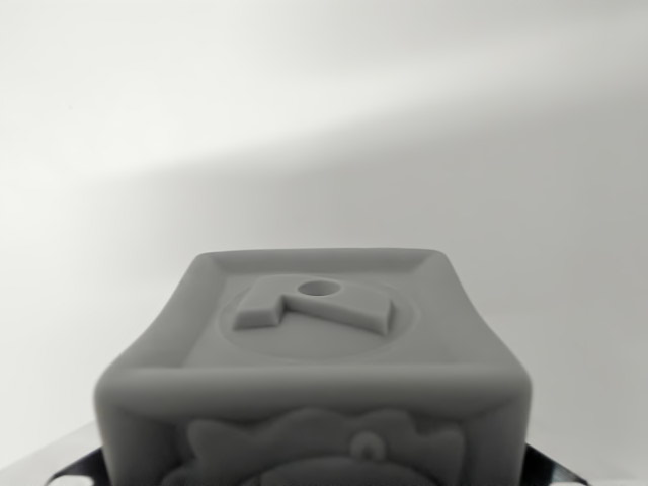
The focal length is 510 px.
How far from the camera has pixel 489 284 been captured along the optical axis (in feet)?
0.575

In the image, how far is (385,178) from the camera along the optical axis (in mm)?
165

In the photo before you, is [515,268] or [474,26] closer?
[474,26]

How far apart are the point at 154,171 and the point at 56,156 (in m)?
0.031

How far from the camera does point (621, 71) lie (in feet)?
0.512

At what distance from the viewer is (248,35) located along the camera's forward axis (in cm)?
15.3

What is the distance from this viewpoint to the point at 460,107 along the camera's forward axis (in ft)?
0.521

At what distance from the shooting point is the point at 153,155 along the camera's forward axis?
0.163m

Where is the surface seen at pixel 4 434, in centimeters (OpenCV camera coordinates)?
(-12.2, 7.1, 19.2)

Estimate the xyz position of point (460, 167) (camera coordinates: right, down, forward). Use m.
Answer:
(0.041, -0.025, 0.164)

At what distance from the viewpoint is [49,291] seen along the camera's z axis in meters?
0.176

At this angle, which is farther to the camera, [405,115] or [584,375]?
[584,375]

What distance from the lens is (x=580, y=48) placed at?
0.154m

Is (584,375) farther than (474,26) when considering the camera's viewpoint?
Yes

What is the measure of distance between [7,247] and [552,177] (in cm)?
18.0

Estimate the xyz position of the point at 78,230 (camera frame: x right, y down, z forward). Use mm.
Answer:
(-84, -5, 170)

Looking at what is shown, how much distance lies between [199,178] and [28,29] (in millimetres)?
65

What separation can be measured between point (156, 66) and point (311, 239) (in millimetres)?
71

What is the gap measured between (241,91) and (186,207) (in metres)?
0.041

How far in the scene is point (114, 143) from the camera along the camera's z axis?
16.2cm

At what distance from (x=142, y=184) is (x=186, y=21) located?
0.052m
